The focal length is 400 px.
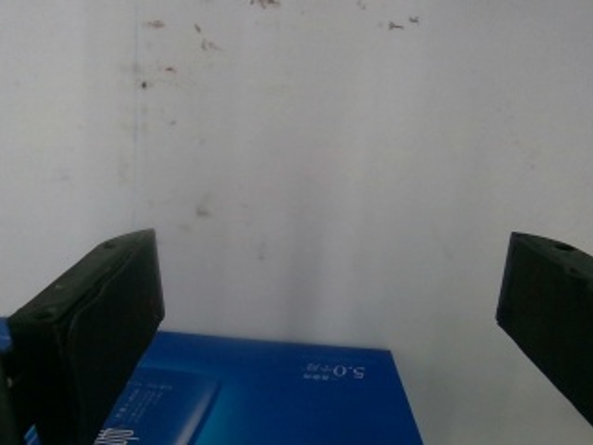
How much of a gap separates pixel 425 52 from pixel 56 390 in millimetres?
215

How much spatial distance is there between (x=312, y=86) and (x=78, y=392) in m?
0.187

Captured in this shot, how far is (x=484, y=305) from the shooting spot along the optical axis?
236mm

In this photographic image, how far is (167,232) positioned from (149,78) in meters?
0.086

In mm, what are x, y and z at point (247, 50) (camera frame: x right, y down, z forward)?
(-26, -91, 213)

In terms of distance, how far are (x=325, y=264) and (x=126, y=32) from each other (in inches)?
6.57

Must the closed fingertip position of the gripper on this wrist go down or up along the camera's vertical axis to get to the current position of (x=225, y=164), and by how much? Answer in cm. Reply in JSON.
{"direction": "up", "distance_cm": 4.0}

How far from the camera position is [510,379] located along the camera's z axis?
244 millimetres

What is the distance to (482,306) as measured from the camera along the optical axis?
236 mm

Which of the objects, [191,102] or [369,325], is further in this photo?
[369,325]

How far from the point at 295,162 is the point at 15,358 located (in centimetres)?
17.8

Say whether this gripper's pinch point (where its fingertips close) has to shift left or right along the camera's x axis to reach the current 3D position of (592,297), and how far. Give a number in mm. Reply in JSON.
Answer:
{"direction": "right", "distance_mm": 42}

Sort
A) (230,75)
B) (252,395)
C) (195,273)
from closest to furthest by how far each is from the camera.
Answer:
(252,395) → (230,75) → (195,273)

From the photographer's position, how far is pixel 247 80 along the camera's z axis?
0.215m

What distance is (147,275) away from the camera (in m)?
0.086

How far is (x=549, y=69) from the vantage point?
21.0cm

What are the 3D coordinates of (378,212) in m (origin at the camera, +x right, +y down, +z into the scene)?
(0.046, -0.006, 0.227)

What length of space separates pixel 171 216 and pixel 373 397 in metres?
0.146

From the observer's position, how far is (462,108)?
215mm

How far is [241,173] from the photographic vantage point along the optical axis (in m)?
0.225

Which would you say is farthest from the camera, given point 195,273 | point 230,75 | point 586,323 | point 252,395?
point 195,273

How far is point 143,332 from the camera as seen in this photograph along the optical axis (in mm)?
85

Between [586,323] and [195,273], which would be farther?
[195,273]

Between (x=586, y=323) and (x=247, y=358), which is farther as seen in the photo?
(x=247, y=358)

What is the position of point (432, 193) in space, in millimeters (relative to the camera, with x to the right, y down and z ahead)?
(75, -16, 224)

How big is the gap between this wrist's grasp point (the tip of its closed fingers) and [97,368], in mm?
65

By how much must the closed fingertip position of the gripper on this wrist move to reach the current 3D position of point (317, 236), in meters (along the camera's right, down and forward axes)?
(0.004, 0.000, 0.117)
